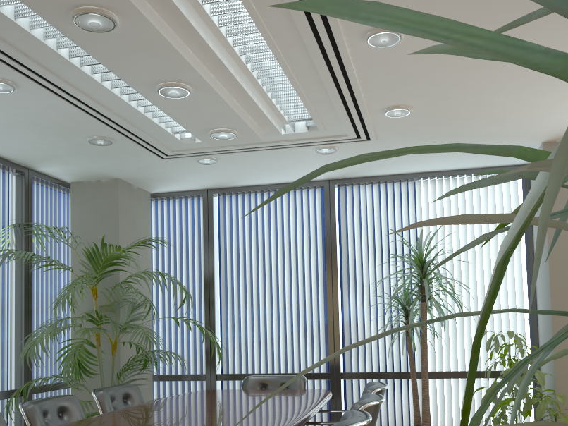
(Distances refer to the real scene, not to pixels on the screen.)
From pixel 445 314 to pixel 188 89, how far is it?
13.8 ft

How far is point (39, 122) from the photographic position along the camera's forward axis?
525 centimetres

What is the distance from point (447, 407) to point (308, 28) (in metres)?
4.74

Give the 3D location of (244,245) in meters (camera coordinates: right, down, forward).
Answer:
(-0.49, 0.40, 7.69)

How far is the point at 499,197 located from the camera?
7.01m

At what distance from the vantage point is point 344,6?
334 mm

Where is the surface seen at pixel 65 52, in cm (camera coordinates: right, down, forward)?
(-136, -99, 406)

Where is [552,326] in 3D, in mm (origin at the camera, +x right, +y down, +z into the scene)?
(2548, 1068, 5759)

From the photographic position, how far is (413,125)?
5523 mm

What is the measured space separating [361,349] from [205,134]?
336cm

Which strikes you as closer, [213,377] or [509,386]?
[509,386]

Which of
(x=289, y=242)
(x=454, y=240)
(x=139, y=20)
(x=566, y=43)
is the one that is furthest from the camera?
(x=289, y=242)

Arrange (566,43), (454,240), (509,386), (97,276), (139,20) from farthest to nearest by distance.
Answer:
1. (454,240)
2. (97,276)
3. (566,43)
4. (139,20)
5. (509,386)

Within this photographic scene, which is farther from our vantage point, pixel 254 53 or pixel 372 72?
pixel 372 72

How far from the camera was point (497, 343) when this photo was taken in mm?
5643

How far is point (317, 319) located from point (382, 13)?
704cm

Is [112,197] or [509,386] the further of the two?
[112,197]

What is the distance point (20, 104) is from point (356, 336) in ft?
13.9

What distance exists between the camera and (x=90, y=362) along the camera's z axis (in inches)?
250

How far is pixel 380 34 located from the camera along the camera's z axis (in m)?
3.78

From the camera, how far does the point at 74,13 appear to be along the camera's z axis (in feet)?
10.2

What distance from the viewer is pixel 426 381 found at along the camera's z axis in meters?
6.00

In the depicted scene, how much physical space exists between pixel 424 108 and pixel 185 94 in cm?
202
